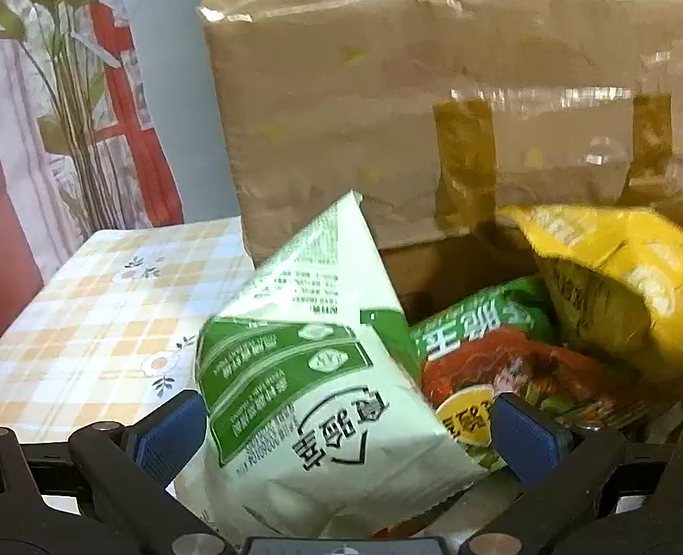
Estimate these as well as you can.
What's the z-distance of the point at (40,23) from the camera?
Answer:
52.6 centimetres
Depth estimate for the taped cardboard box at (465,104), please.
Answer:
23.7 centimetres
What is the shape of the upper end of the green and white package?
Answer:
Pointed, roughly triangular.
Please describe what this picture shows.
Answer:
A gripper's two blue-padded fingers are positioned around a green and white package, with other colourful packages and a large brown cardboard box behind it, beside a checked floral table covering.
What's the z-distance of the surface at (582,159) from the camera?
Answer:
24.9 centimetres
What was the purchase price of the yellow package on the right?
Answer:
The photo cannot show that.
